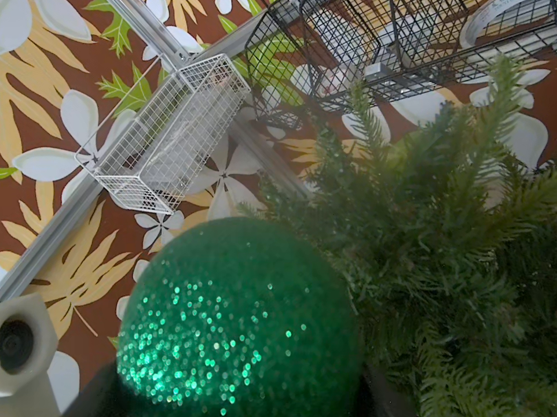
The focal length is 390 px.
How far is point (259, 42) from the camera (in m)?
0.636
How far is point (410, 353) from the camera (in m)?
0.249
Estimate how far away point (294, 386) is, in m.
0.078
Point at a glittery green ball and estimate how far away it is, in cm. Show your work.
Location: (239, 354)
Endpoints: (126, 391), (355, 324)
Span in pixels = √((355 − 126)² + (391 − 324)²) = 239 px
Actual span ≈ 5.2 cm
Distance from the camera = focal length × actual span / span in pixels = 390 × 5.2 / 239 = 8.5 cm
